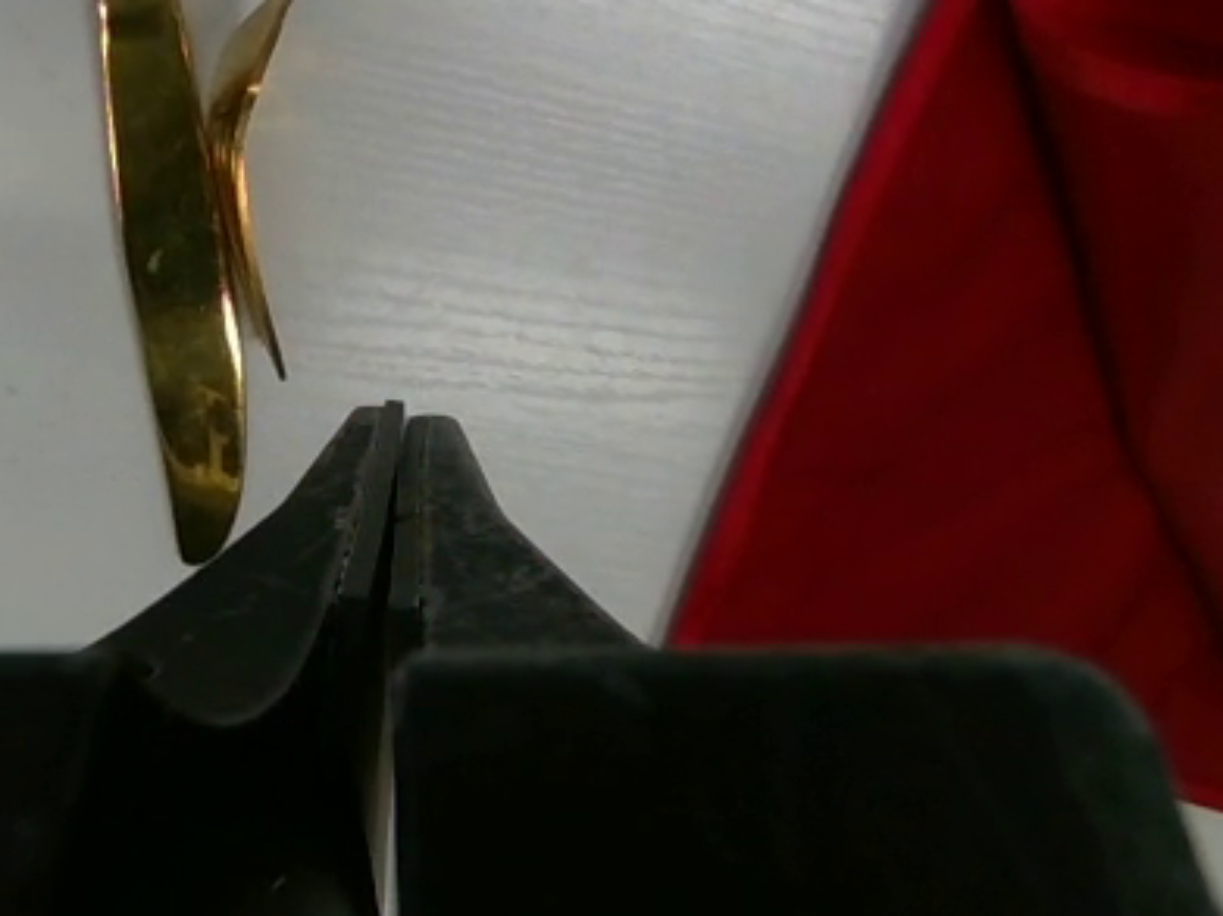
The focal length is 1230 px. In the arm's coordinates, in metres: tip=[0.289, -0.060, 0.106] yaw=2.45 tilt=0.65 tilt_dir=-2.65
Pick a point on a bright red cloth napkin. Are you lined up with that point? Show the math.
Bright red cloth napkin: pixel (1108, 398)
Where the gripper would land if it went straight down: (284, 242)
Gap right in the image ≈ 0.209 m
Gap up in the image ≈ -0.057 m
Image right, in the arm's axes = (cos(yaw), sin(yaw)) = (cos(2.45), sin(2.45)) = (-0.770, 0.638)
Image up, in the arm's axes = (-sin(yaw), cos(yaw)) = (-0.638, -0.770)
Move = gap right × image right + gap up × image up = 0.209 × (-0.770, 0.638) + (-0.057) × (-0.638, -0.770) = (-0.125, 0.177) m
Goal = tip + move = (0.289, -0.060) + (-0.125, 0.177) = (0.164, 0.117) m
Distance to move = √((-0.125)² + 0.177²) = 0.217 m
Lined up (within 0.02 m)? 0.217 ≥ 0.02, so no
